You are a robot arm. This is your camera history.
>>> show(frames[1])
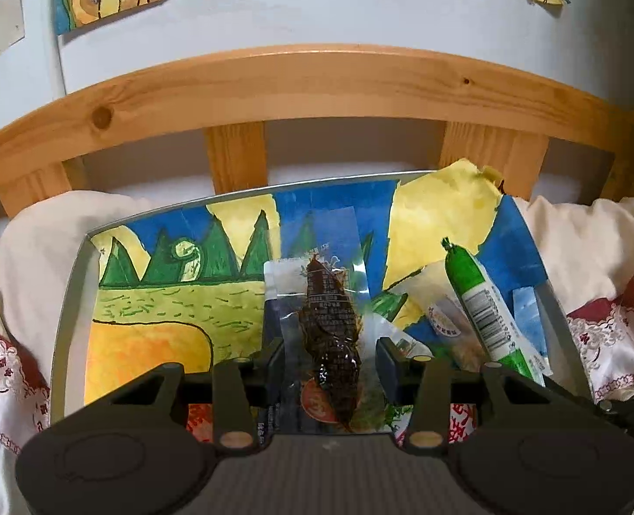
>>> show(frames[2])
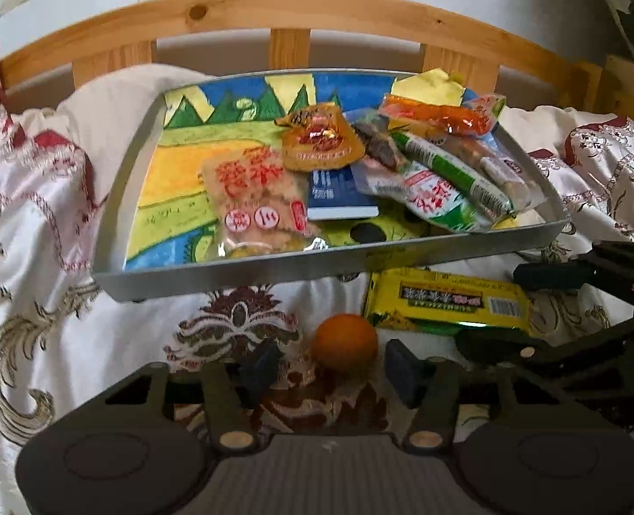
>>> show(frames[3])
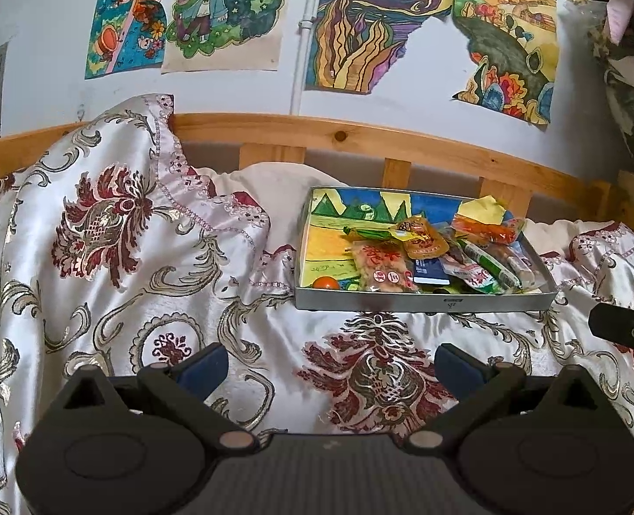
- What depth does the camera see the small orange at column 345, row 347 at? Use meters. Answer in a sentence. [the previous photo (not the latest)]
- The small orange at column 345, row 347 is at a depth of 0.159 meters.
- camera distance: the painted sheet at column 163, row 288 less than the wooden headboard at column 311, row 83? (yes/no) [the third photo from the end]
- No
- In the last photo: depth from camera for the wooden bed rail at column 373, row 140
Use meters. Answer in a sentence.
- Looking through the camera, the wooden bed rail at column 373, row 140 is about 0.531 meters away.
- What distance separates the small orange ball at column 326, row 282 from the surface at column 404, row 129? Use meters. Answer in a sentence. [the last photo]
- A straight line from the small orange ball at column 326, row 282 to the surface at column 404, row 129 would be 0.380 meters long.
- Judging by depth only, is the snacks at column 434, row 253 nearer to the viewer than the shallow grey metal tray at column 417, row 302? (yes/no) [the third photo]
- No
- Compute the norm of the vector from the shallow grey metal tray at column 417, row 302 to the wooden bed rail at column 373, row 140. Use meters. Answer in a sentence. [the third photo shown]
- The wooden bed rail at column 373, row 140 lies at a distance from the shallow grey metal tray at column 417, row 302 of about 0.309 meters.
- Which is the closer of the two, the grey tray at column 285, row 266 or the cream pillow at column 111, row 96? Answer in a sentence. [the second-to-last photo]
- Comparing how far the grey tray at column 285, row 266 and the cream pillow at column 111, row 96 are from the camera, the nearer is the grey tray.
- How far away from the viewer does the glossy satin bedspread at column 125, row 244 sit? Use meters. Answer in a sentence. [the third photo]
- The depth of the glossy satin bedspread at column 125, row 244 is 0.309 meters.
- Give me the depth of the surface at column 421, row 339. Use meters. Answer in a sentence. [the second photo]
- The z-distance from the camera to the surface at column 421, row 339 is 0.176 meters.
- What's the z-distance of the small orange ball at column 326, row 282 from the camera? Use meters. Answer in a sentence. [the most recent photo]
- The small orange ball at column 326, row 282 is at a depth of 0.379 meters.
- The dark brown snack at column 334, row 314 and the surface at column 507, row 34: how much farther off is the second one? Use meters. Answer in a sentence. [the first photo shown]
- How much farther the surface at column 507, row 34 is than the dark brown snack at column 334, row 314 from the camera: 0.066 meters.
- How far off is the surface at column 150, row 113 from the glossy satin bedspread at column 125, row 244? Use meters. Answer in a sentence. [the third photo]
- The segment joining the glossy satin bedspread at column 125, row 244 and the surface at column 150, row 113 has a length of 0.242 meters.
